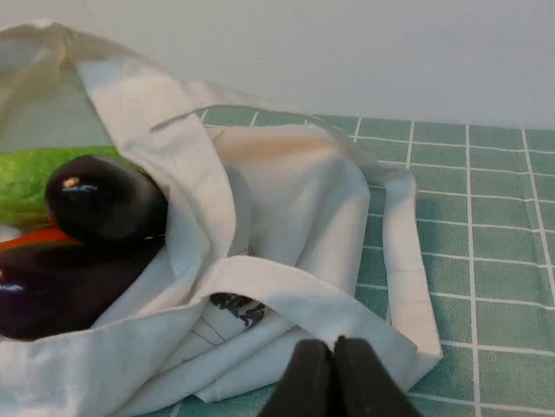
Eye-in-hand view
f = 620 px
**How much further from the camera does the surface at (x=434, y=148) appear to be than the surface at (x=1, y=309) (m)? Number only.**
0.235

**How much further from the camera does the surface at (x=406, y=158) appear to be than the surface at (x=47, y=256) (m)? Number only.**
0.203

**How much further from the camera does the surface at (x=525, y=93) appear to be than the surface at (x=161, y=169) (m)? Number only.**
0.168

